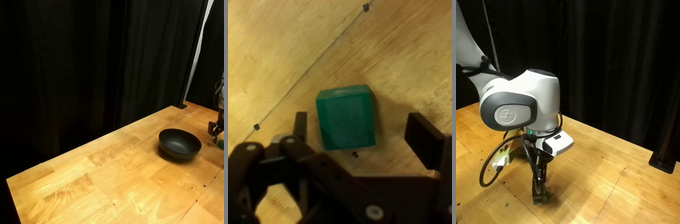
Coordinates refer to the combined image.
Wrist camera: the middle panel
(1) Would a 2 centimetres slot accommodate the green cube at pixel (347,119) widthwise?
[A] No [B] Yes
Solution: [A] No
